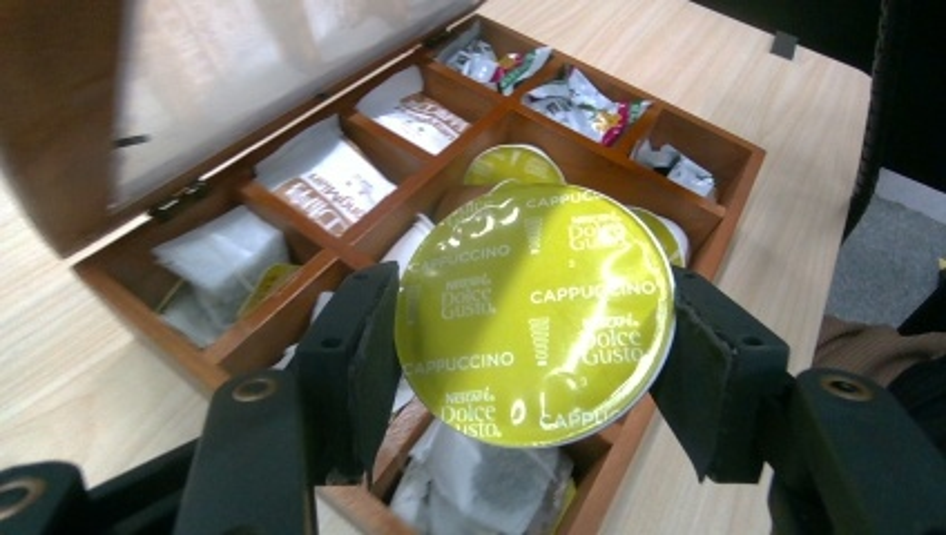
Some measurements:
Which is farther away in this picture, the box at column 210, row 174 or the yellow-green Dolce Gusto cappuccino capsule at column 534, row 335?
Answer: the box
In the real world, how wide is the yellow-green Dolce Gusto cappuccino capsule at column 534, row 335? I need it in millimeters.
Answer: about 47 mm
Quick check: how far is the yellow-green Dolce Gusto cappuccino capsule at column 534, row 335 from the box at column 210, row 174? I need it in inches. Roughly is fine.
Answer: about 7 in
